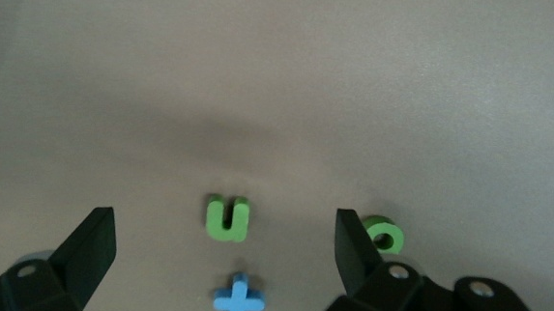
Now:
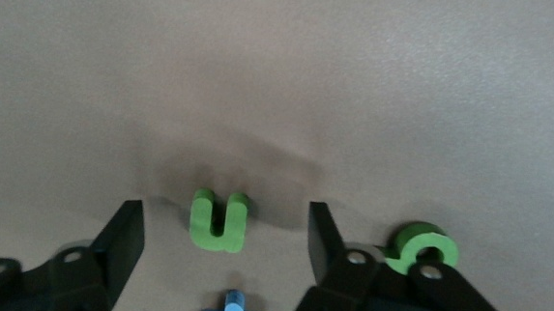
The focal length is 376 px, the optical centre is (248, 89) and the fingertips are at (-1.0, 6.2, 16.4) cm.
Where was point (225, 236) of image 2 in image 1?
[232, 229]
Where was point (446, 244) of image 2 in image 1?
[394, 231]
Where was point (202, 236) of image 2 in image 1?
[215, 229]
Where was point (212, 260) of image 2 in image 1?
[222, 248]
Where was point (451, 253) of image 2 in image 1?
[399, 238]
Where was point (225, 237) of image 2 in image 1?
[232, 230]
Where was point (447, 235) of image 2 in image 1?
[395, 224]
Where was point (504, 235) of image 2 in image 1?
[438, 223]
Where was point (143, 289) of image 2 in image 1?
[168, 274]
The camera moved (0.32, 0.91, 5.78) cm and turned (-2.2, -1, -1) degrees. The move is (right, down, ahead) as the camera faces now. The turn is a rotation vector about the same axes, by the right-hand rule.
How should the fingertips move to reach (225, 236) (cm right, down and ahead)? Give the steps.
Same point in image 1: (232, 229)
Lens distortion: small
Corrected for the turn = (232, 229) rotated by (2.2, 1, 1) degrees = (236, 212)
Disparity in y = 212 - 236 = -24 px
Pixels from centre = 212 - 89 = 123 px
Depth = (focal length * move down - pixels from centre * move ahead) / disparity = (376 * 0.91 - 123 * 5.78) / (-24) = (342.16 - 710.94) / (-24) = -368.78 / (-24) = 15.4 cm
Right of the camera = (x - centre x) * depth / focal length = (225 - 248) * 15.4 / 376 = -0.9 cm
Down from the camera = (y - centre y) * depth / focal length = (236 - 89) * 15.4 / 376 = 6.0 cm
From the fingertips = (right, down, depth) - fingertips = (-0.9, 6.0, 15.4) - (-1.0, 6.2, 16.4) = (0.1, -0.2, -1.0) cm
Between the fingers? yes
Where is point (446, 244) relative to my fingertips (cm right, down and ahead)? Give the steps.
Same point in image 1: (394, 231)
Lens distortion: small
Corrected for the turn = (394, 231) rotated by (2.2, 1, 1) degrees = (397, 218)
Disparity in x = 397 - 446 = -49 px
Pixels from centre = 397 - 248 = 149 px
Depth = (focal length * move right - pixels from centre * move ahead) / disparity = (376 * 0.32 - 149 * 5.78) / (-49) = (120.32 - 861.22) / (-49) = -740.9 / (-49) = 15.1 cm
Right of the camera = (x - centre x) * depth / focal length = (446 - 248) * 15.1 / 376 = 8.0 cm
Down from the camera = (y - centre y) * depth / focal length = (244 - 89) * 15.1 / 376 = 6.2 cm
From the fingertips = (right, down, depth) - fingertips = (8.0, 6.2, 15.1) - (-1.0, 6.2, 16.4) = (9.0, 0.0, -1.3) cm
Between the fingers? no
